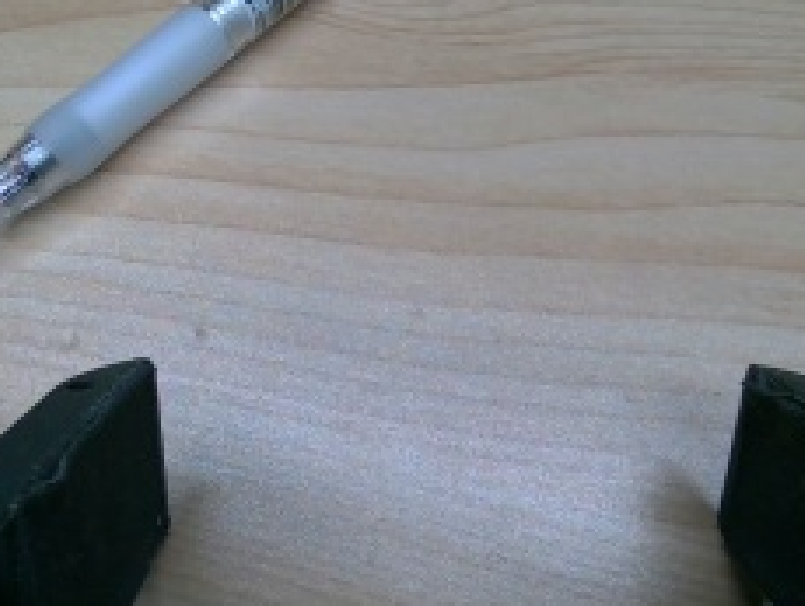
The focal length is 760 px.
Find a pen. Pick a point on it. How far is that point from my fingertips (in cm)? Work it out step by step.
Where the fingertips would meet: pixel (440, 429), depth ≈ 11.2 cm
Pen: pixel (148, 85), depth ≈ 13.0 cm
Ahead = object depth - fingertip depth = 13.0 - 11.2 = 1.8 cm
Right of the fingertips ≈ -4.8 cm
Down from the fingertips ≈ -5.8 cm
Total distance = √(ahead² + right² + down²) = √(1.8² + (-4.8)² + (-5.8)²) = 7.7 cm
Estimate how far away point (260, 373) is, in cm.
11.4
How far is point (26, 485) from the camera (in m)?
0.064
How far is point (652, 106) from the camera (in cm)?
13.9
